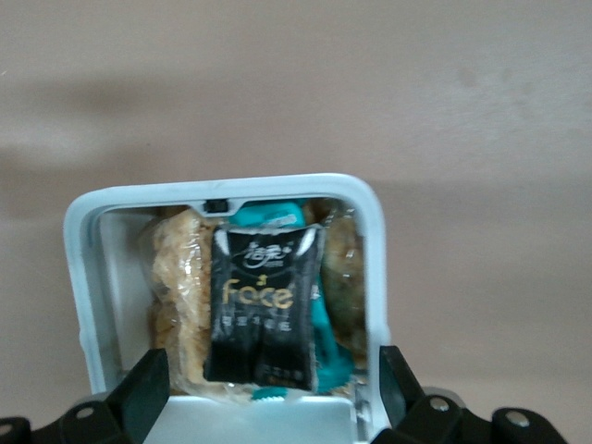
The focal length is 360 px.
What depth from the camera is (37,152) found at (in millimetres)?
284

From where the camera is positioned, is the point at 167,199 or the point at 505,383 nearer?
the point at 167,199

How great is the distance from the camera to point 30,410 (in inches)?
12.69

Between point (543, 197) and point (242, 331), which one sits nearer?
point (242, 331)

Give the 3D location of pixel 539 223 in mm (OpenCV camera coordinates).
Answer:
(182, 0, 267)

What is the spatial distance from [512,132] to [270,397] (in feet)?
0.80

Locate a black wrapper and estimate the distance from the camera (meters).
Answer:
[264, 310], 0.163 meters

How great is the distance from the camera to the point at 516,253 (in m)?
0.27

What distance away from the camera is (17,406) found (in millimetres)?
323

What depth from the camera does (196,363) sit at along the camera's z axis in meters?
0.18

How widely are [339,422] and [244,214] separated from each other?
119mm

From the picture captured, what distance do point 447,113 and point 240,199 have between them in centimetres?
18.2

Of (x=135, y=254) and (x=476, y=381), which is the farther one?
(x=476, y=381)

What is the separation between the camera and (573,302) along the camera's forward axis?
27.5cm

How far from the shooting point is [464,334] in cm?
28.5

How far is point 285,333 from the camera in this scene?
16.3cm

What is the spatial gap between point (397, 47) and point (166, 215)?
0.20 m

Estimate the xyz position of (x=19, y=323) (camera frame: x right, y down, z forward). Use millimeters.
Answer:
(-243, 87, 309)
